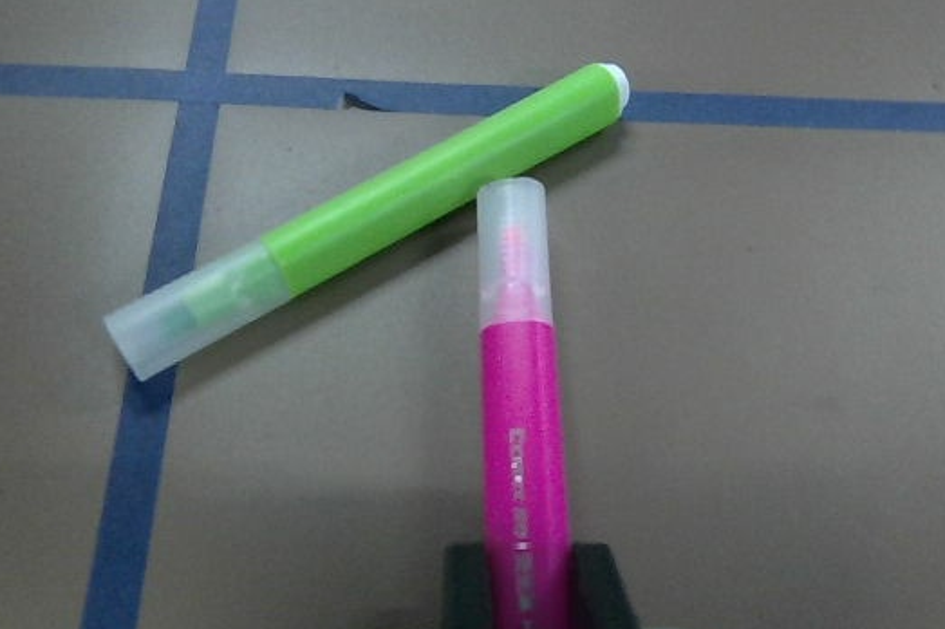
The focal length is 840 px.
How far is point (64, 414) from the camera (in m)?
0.173
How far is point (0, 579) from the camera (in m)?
0.158
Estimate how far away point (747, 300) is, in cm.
19.5
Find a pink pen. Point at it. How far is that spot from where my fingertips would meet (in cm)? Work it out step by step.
Where the fingertips would meet: pixel (528, 601), depth ≈ 16.0 cm
Pink pen: pixel (528, 532), depth ≈ 15.0 cm
Ahead = object depth - fingertip depth = 15.0 - 16.0 = -1.0 cm
Right of the fingertips ≈ -0.1 cm
Down from the fingertips ≈ -1.6 cm
Straight-line distance = √(ahead² + right² + down²) = √((-1.0)² + (-0.1)² + (-1.6)²) = 1.9 cm
